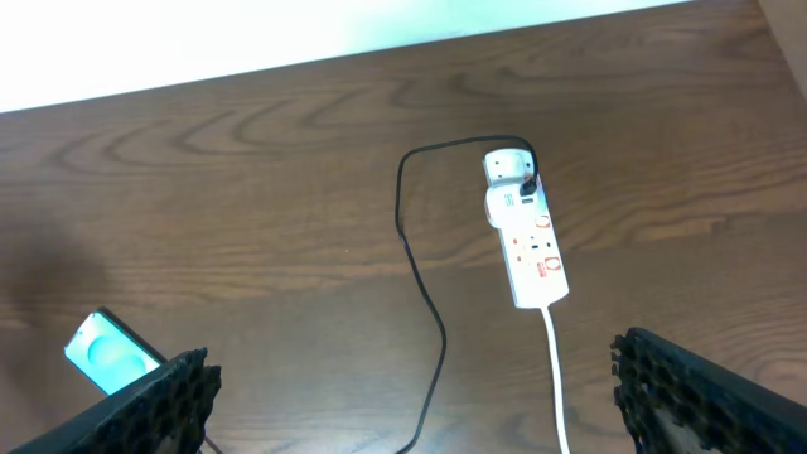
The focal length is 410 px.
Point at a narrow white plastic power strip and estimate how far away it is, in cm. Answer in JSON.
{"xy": [539, 285], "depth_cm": 49.0}
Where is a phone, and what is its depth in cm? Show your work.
Pixel: (110, 353)
Edges: (90, 380), (131, 332)
Span in pixels = sqrt((131 - 90)**2 + (380 - 332)**2) = 63 px
Real span ~ 7.6 cm
Depth = focal length * real span / span in pixels = 410 * 7.6 / 63 = 49.5 cm
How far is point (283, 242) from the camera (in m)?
0.56
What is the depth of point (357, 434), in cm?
48.6
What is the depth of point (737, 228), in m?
0.52
